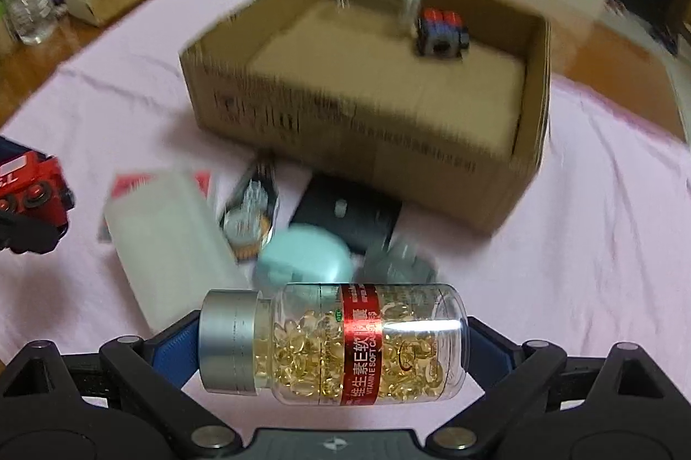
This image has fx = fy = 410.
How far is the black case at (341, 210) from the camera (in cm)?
28.2
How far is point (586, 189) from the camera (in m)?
0.312
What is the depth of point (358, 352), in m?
0.114
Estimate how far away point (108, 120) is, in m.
0.326
